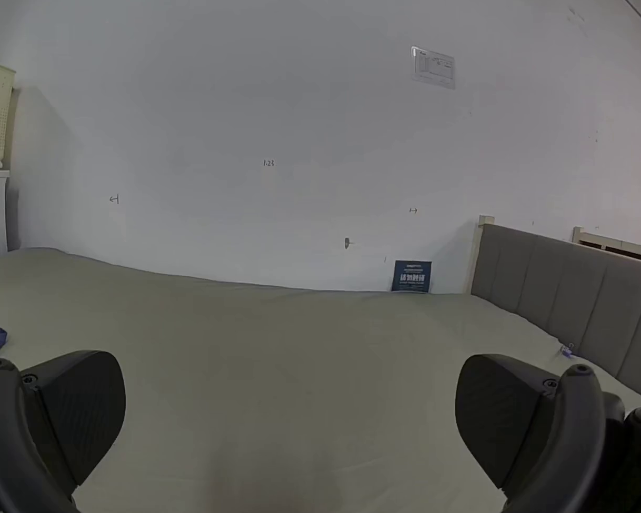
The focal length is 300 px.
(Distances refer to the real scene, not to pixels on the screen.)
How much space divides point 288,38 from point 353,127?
18.09 inches

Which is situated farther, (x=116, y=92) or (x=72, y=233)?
(x=72, y=233)

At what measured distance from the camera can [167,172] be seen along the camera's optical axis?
1042 mm

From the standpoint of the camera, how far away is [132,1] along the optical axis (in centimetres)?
80.2

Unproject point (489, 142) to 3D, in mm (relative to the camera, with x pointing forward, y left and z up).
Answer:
(1200, -808, 502)

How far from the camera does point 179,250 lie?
44.12 inches

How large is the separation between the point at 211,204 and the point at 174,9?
88.9 centimetres

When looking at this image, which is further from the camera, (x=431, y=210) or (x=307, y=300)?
(x=431, y=210)

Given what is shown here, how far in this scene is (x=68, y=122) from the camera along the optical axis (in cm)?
91.1

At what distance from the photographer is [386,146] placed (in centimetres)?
114.0

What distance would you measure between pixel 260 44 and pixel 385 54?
527 millimetres

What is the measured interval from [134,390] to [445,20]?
1.736 metres

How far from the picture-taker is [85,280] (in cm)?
82.6

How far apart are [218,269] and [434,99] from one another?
3.837 feet

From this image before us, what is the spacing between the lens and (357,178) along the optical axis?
1.154m

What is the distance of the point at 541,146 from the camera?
1.248 m

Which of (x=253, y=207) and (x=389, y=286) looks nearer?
(x=253, y=207)

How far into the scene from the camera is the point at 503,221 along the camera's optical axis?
130.2 cm

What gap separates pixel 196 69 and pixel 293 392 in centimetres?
116.5

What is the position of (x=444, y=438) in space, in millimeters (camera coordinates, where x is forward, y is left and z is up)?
(444, -219, -324)

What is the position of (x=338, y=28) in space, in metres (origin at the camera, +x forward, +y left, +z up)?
(0.988, -0.095, 0.929)
